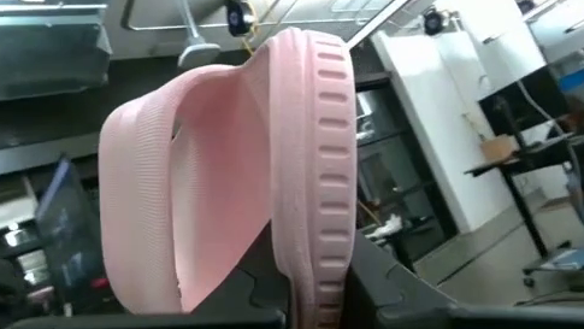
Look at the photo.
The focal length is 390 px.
Operator: Find the depth of pixel (x=342, y=25).
Robot: ~4.57 m.
Operator: How far does pixel (x=538, y=274) sit from pixel (x=570, y=156)?
Robot: ~0.98 m.
Operator: Is pixel (x=390, y=189) nearer to the camera than pixel (x=84, y=68), or the other way round?
Robot: Pixel (x=84, y=68).
Operator: Out of pixel (x=446, y=50) and pixel (x=538, y=274), which is closer in?
Robot: Pixel (x=538, y=274).
Operator: Is pixel (x=570, y=156) farther from the camera than pixel (x=206, y=19), or is it the other way around?
Robot: Pixel (x=206, y=19).
